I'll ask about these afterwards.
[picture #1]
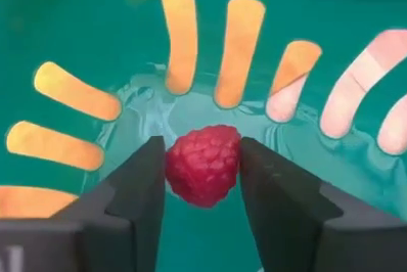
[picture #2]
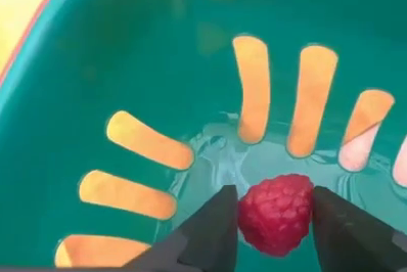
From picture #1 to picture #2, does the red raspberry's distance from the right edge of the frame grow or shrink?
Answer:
shrink
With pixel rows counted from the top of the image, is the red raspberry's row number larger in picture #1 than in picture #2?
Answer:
no
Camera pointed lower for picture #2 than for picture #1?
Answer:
no
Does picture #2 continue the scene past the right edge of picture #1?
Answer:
no
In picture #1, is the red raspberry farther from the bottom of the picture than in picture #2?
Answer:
yes
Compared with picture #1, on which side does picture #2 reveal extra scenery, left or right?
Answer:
left
